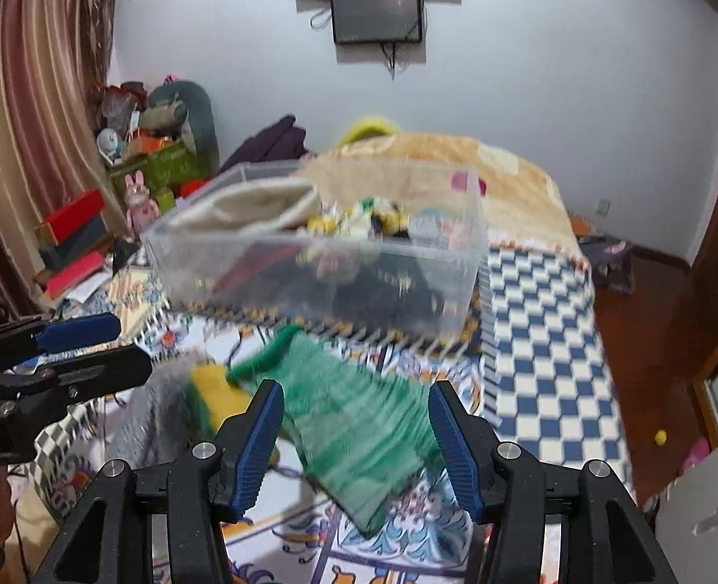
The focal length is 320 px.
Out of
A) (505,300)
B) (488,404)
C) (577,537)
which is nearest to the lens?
(577,537)

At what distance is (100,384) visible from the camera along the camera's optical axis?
0.09 metres

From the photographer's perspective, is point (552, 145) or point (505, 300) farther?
point (552, 145)

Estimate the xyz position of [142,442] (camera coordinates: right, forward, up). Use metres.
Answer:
(-0.111, 0.124, -0.075)

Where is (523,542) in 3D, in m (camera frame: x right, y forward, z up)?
(0.032, 0.042, -0.048)

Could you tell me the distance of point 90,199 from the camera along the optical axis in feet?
2.80

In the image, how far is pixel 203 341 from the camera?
23.1 cm

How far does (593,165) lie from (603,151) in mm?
104

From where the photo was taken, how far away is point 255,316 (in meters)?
0.25

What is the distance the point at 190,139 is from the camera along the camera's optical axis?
1438mm

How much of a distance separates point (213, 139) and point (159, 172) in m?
0.40

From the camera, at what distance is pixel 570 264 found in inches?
10.89

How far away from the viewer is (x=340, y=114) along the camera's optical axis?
1442 mm

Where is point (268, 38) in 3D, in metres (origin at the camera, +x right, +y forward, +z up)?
(-0.448, 1.215, 1.298)

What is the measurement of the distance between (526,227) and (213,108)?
174.7 cm

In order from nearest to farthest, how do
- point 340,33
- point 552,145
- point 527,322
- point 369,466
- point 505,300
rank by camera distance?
point 369,466
point 527,322
point 505,300
point 340,33
point 552,145

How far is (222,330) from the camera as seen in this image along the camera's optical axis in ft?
0.79

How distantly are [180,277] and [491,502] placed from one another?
266 mm

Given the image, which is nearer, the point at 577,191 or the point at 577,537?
the point at 577,537

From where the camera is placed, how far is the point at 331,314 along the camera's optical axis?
0.23 m

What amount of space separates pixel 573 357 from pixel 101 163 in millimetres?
2089

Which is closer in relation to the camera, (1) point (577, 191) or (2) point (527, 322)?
(2) point (527, 322)

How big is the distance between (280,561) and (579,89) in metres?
1.82
